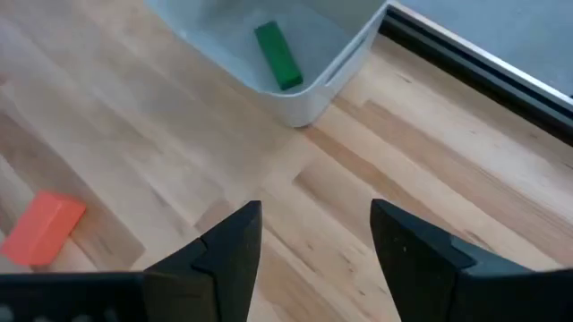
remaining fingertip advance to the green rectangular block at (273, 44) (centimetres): 23.2
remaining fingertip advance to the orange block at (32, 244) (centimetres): 11.4
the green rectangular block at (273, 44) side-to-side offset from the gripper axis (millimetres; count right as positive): -31
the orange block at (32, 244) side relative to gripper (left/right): left
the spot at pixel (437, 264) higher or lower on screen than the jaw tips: lower
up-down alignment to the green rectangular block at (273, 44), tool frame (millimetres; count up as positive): 64
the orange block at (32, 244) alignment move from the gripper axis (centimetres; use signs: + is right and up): -23.8, -10.1
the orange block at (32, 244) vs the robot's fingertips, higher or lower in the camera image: lower
